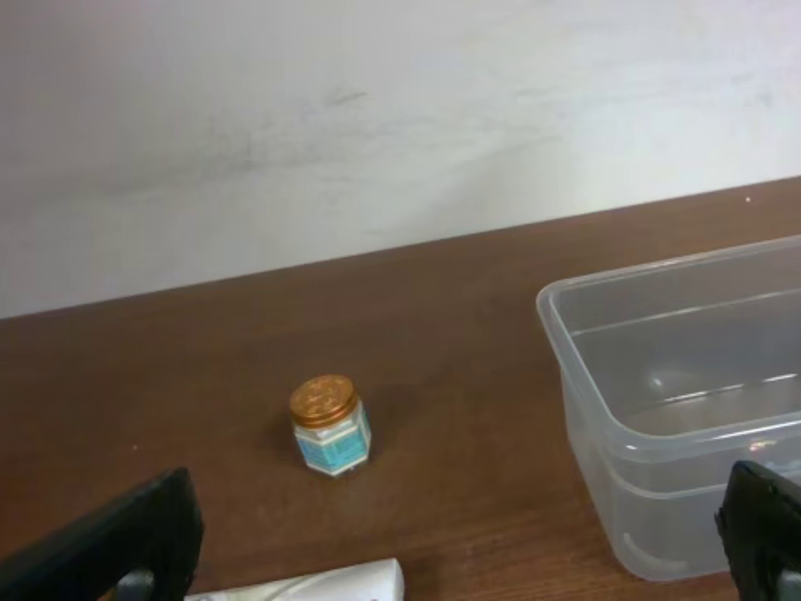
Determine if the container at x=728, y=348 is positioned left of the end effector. no
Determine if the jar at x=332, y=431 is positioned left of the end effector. yes
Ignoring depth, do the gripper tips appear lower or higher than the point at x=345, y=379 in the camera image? lower
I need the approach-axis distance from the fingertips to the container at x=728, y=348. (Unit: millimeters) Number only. 217
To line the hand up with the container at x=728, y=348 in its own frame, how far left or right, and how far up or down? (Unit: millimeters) 162 right; 100 down
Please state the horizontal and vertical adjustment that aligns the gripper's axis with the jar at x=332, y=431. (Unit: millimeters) 77 left; 134 down
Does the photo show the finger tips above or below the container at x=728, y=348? below
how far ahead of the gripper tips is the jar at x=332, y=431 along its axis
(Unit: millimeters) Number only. 179
